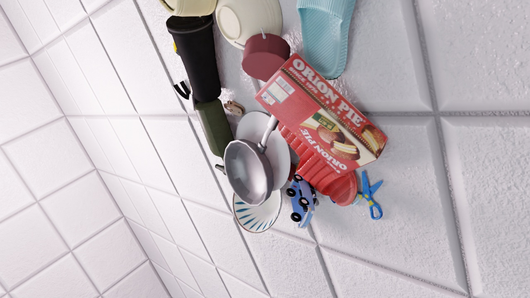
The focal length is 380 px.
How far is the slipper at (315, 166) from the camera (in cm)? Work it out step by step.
Opposite edges: (278, 129), (357, 180)
Real size parallel to the image plane ≈ 20.5 cm
Size in pixels = √((357 − 278)² + (180 − 129)²) = 94 px
Depth = focal length × real size / size in pixels = 380 × 20.5 / 94 = 82.9 cm
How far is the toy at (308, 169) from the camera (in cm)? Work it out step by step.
Opposite edges: (299, 161), (319, 203)
Real size parallel to the image plane ≈ 11.3 cm
Size in pixels = √((319 − 299)² + (203 − 161)²) = 47 px
Depth = focal length × real size / size in pixels = 380 × 11.3 / 47 = 91.4 cm
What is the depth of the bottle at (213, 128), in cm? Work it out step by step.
Opposite edges: (200, 102), (222, 158)
Real size parallel to the image plane ≈ 16.5 cm
Size in pixels = √((222 − 200)² + (158 − 102)²) = 60 px
Depth = focal length × real size / size in pixels = 380 × 16.5 / 60 = 104.5 cm
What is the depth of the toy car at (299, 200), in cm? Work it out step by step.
Opposite edges: (295, 174), (305, 227)
Real size parallel to the image plane ≈ 12.0 cm
Size in pixels = √((305 − 295)² + (227 − 174)²) = 54 px
Depth = focal length × real size / size in pixels = 380 × 12.0 / 54 = 84.4 cm
